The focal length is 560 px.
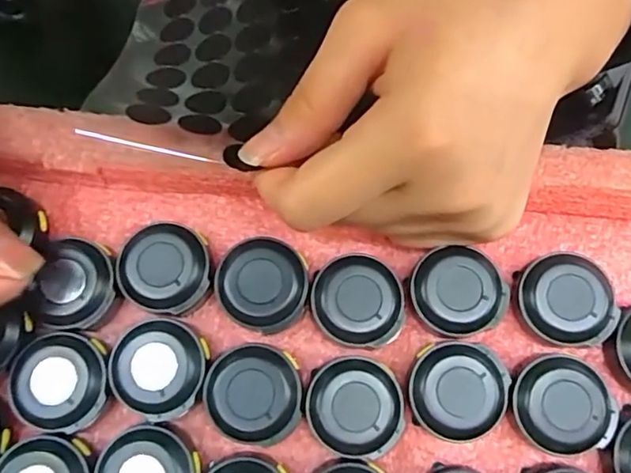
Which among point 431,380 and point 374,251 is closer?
point 431,380

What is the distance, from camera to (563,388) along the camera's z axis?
168mm

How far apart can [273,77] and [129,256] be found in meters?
0.075

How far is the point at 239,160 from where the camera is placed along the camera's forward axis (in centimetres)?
16.8

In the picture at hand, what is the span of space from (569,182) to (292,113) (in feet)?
0.310

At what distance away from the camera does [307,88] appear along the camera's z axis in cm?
16.1

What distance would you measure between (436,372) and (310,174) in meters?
0.072

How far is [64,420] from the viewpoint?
168 millimetres

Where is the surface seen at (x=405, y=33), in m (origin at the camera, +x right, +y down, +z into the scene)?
(0.023, -0.052, 0.144)

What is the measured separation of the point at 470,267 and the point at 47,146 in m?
0.144

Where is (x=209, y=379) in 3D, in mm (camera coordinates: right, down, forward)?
(-32, 43, 171)

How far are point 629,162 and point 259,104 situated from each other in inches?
4.91

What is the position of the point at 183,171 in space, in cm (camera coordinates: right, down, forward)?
(-4.4, -2.2, 18.9)

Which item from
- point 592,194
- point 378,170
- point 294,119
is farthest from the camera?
point 592,194

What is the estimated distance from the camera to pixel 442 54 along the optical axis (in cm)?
13.8

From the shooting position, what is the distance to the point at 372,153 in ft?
0.456

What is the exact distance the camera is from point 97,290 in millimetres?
178

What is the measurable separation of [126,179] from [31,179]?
35 millimetres

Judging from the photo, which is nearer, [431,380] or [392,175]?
[392,175]

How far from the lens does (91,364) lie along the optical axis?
17.4 centimetres

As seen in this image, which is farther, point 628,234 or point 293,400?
point 628,234

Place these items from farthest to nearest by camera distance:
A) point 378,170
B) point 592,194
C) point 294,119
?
point 592,194 > point 294,119 > point 378,170

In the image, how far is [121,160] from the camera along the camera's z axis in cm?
18.8
